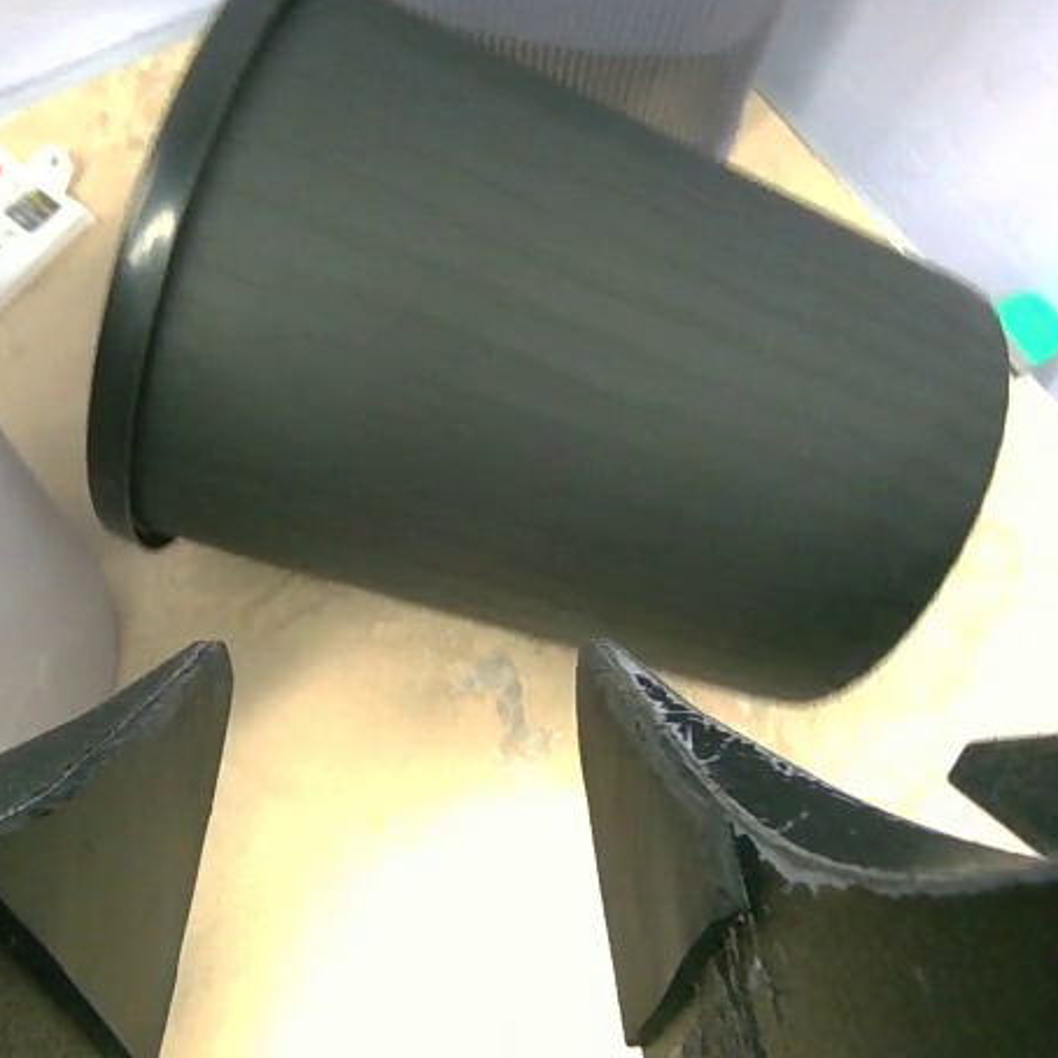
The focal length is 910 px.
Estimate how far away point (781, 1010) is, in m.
0.063
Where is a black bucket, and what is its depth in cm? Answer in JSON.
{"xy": [457, 346], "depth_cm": 23.5}
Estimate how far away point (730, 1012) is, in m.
0.071
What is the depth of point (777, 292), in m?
0.259
